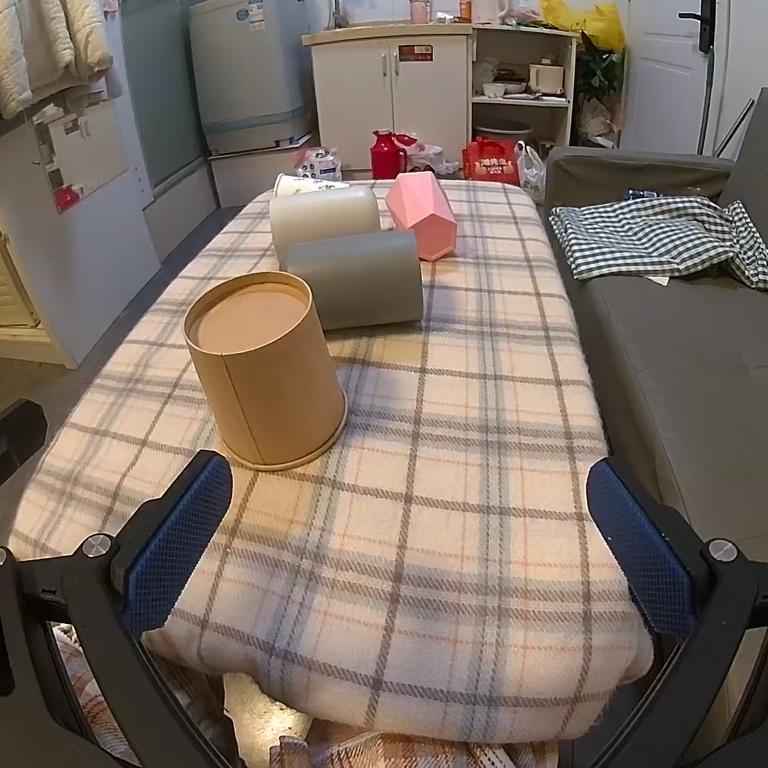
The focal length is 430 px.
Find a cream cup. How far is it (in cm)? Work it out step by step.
Location: (325, 215)
Edge pixels: (271, 230), (378, 206)
Size in the image = √((378 − 271)² + (230 − 206)²) = 110 px
Physical size ≈ 10.4 cm
Depth = focal length × physical size ÷ size in the image = 430 × 10.4 ÷ 110 = 40.7 cm
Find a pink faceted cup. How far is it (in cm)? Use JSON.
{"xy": [426, 215], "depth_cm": 38.9}
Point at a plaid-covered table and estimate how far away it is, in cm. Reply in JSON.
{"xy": [467, 422], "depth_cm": 26.4}
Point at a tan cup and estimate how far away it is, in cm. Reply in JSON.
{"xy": [266, 370], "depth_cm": 20.1}
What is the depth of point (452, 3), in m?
1.72
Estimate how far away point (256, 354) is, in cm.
19.4
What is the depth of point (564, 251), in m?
0.90
